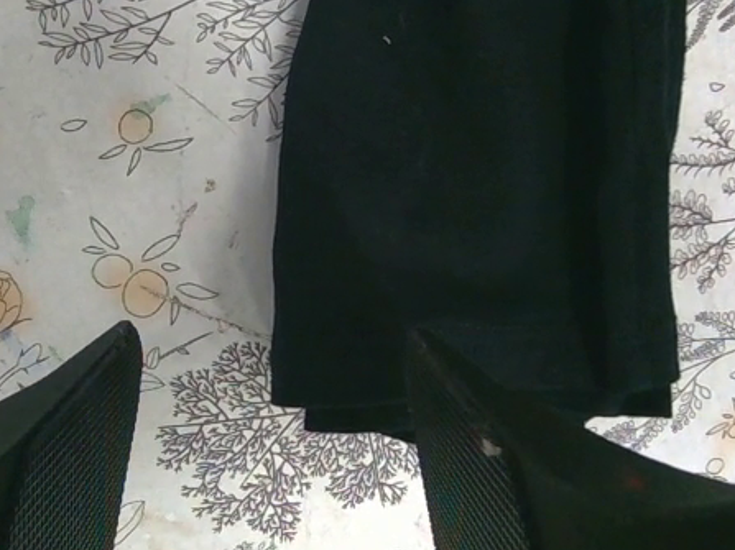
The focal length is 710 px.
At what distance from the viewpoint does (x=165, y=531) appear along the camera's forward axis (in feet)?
0.628

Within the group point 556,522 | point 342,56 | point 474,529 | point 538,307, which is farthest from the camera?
point 538,307

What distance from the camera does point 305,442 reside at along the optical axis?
19.6cm

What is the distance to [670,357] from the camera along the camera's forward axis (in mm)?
185

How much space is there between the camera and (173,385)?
0.183 metres

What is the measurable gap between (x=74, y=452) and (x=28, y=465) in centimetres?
1.9

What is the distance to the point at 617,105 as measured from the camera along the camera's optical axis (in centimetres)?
17.7

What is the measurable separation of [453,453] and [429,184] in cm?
8.2

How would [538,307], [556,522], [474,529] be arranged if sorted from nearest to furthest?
[556,522]
[474,529]
[538,307]

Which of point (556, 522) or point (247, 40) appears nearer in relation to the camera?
point (556, 522)

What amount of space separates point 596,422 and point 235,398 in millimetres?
108

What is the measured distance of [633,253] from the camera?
18.2 cm

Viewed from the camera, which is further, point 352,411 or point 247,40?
point 352,411

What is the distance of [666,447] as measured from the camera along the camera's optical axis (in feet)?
0.749

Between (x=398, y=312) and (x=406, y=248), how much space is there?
0.053 feet

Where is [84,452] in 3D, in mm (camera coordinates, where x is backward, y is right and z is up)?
(-104, -43, -27)

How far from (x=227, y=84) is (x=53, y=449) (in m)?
0.106

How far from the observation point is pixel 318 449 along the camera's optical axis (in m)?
0.198

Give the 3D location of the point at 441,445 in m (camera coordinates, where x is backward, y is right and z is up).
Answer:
(-0.122, 0.012, -0.029)

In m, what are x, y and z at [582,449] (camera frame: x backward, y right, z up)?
(-0.090, 0.026, -0.021)

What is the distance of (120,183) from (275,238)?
0.041 m

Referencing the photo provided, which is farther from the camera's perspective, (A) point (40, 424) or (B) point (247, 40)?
(B) point (247, 40)

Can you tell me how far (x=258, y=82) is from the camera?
0.171 metres
